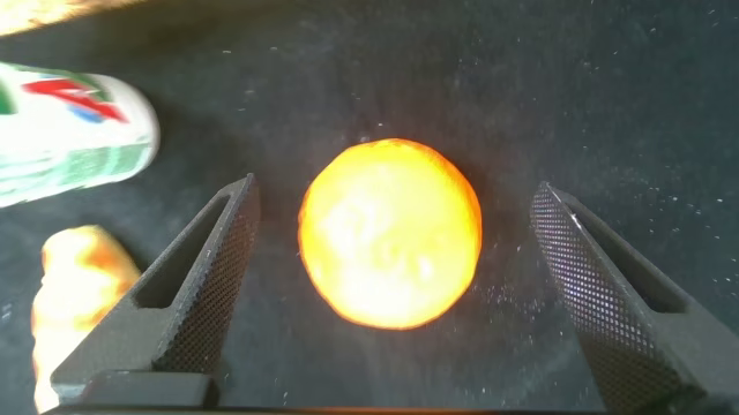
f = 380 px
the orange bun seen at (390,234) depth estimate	11.9 cm
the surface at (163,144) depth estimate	18.8 cm
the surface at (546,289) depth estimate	18.9 cm
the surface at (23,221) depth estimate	20.8 cm
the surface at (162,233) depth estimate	20.1 cm
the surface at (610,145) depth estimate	16.8 cm
